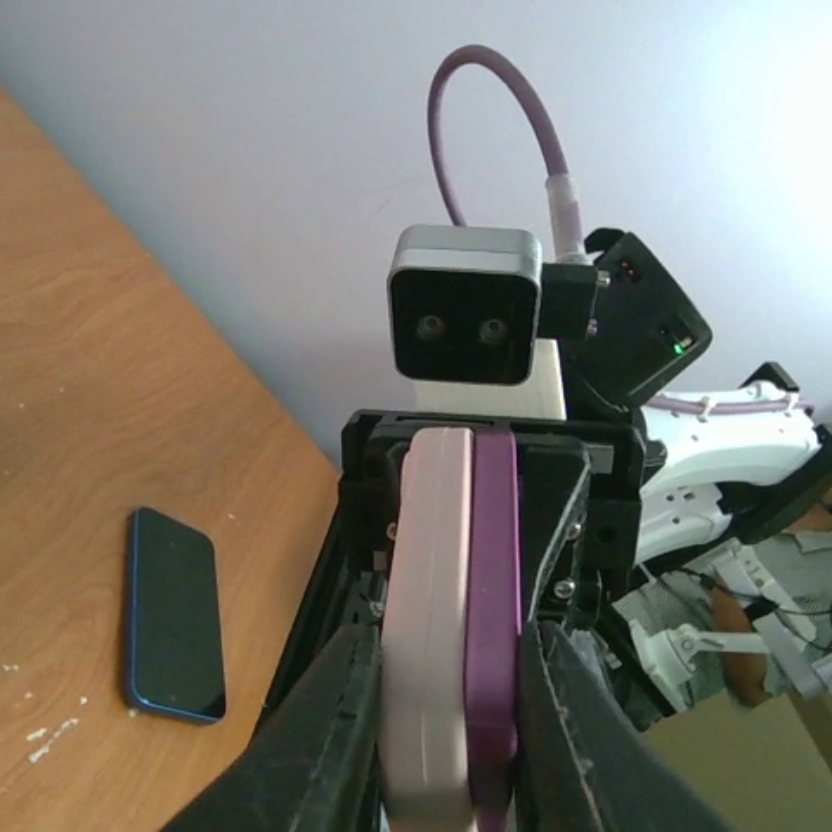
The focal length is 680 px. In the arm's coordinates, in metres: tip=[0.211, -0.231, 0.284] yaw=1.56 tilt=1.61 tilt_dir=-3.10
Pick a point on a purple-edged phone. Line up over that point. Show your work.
Purple-edged phone: pixel (494, 533)
Where the gripper would land: (446, 666)
Gap right in the image ≈ -0.008 m, ignoring height (the point only appears right of the landing spot because of the viewpoint)
Gap up in the image ≈ 0.011 m
Image right, in the arm's axes = (cos(yaw), sin(yaw)) = (cos(1.56), sin(1.56)) = (0.011, 1.000)
Image up, in the arm's axes = (-sin(yaw), cos(yaw)) = (-1.000, 0.011)
Move = gap right × image right + gap up × image up = -0.008 × (0.011, 1.000) + 0.011 × (-1.000, 0.011) = (-0.011, -0.008) m
Target = tip + move = (0.211, -0.231) + (-0.011, -0.008) = (0.200, -0.239) m
Distance to move = √((-0.011)² + (-0.008)²) = 0.014 m
Lined up before the move (within 0.02 m)? 0.014 < 0.02, so yes
